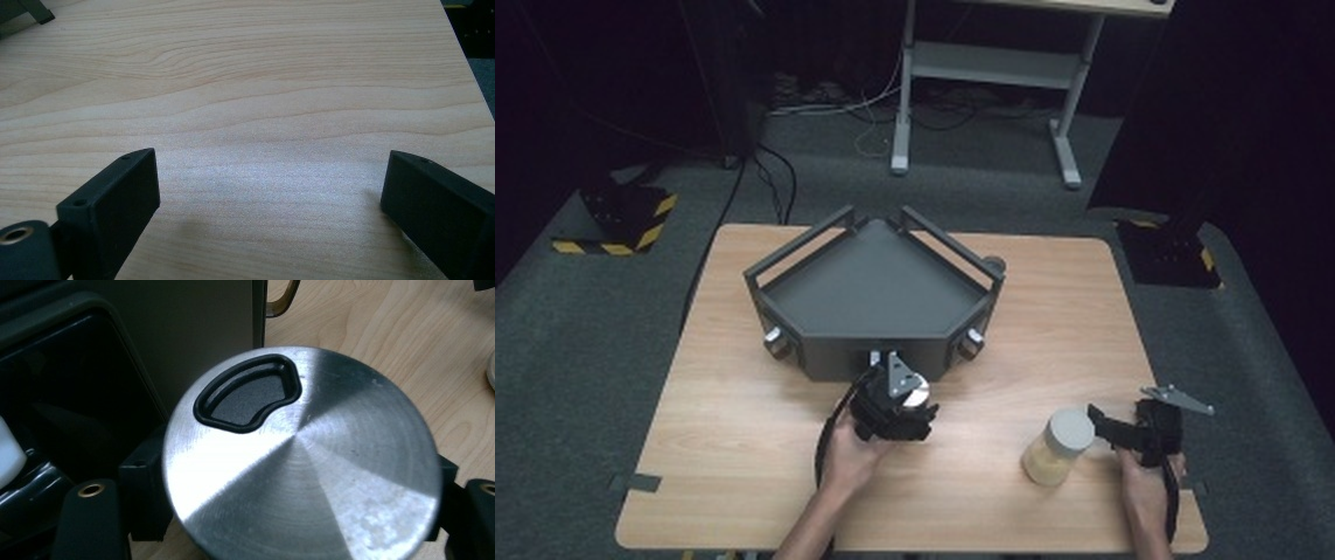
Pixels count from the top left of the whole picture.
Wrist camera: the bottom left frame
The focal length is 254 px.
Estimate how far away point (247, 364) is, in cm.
8.3
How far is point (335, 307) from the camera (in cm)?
25.1
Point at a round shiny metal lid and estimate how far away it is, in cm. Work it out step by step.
Pixel: (300, 455)
Opposite edges: (164, 453), (436, 453)
Apparent span = 436 − 164 = 272 px
True span ≈ 7.4 cm
Depth = focal length × true span ÷ apparent span = 254 × 7.4 ÷ 272 = 6.9 cm
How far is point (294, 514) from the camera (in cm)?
6.1
